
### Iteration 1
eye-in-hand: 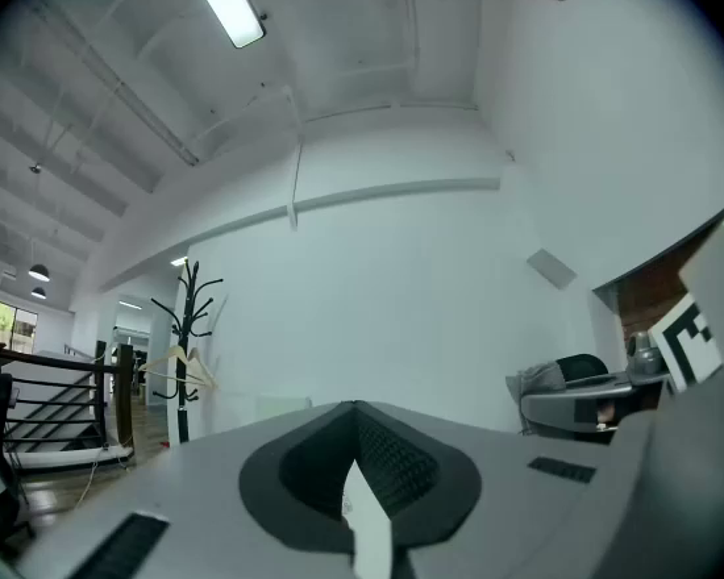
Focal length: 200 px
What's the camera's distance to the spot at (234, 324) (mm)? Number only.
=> 1043

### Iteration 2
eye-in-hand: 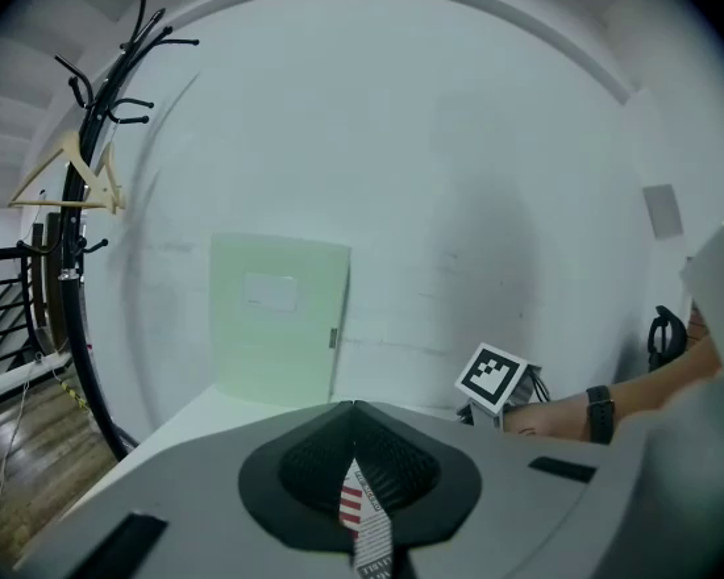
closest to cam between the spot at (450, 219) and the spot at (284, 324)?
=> spot at (284, 324)
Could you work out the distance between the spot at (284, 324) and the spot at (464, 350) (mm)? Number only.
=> 380
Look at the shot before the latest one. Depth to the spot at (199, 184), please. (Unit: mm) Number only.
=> 1625

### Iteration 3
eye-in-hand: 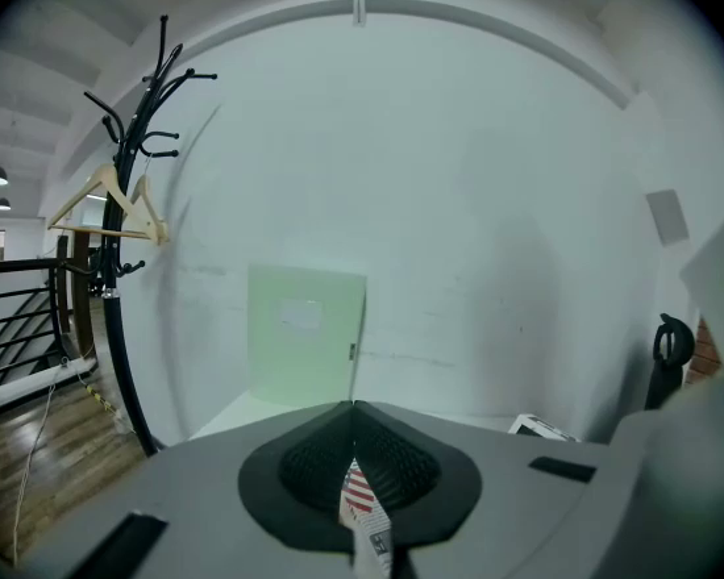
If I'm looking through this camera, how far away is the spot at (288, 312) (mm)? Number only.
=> 382
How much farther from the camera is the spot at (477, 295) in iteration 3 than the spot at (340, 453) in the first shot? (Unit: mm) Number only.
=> 363
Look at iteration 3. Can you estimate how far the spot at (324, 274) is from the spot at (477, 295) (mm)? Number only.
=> 358
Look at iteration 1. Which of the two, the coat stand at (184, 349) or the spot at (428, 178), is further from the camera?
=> spot at (428, 178)
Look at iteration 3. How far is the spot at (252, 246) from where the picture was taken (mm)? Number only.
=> 481
